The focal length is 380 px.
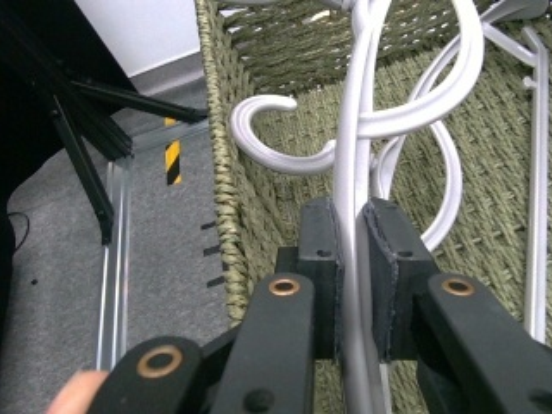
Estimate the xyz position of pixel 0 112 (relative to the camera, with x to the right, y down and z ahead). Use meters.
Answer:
(-0.752, -0.259, 1.093)

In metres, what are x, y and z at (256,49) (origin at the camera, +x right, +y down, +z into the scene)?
(-0.015, -0.122, 0.292)

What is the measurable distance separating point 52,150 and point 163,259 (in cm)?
52.9

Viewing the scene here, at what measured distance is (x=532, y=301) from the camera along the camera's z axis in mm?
187

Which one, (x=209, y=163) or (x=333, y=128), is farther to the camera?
(x=209, y=163)

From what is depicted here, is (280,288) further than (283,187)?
No

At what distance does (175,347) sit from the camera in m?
0.06

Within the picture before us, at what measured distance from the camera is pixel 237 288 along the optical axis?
105mm

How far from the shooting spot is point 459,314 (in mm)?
62

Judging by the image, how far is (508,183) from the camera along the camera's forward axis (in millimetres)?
227

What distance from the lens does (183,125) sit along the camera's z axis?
53.13 inches

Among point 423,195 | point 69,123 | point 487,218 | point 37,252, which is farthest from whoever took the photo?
point 37,252

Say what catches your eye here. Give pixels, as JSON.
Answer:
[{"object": "pale grey hanger", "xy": [356, 130]}]

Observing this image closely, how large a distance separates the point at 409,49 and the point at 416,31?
0.048 ft

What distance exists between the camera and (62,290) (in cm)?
112.6

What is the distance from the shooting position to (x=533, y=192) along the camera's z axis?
0.22 m

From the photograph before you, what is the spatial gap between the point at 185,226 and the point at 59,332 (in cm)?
42.7

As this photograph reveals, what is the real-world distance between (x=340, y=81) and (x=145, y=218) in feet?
3.23
